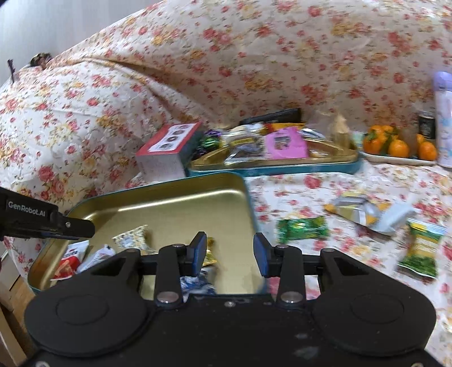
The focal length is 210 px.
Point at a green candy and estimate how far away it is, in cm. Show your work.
Pixel: (302, 227)
Edge pixels: (301, 217), (303, 239)
Apparent span = sqrt((303 - 301)**2 + (239 - 217)**2) = 22 px
True span ~ 2.5 cm
Distance from the camera = focal length * true span / apparent span = 210 * 2.5 / 22 = 23.9 cm
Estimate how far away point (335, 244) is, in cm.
20.2
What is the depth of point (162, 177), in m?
0.387
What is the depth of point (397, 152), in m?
0.288
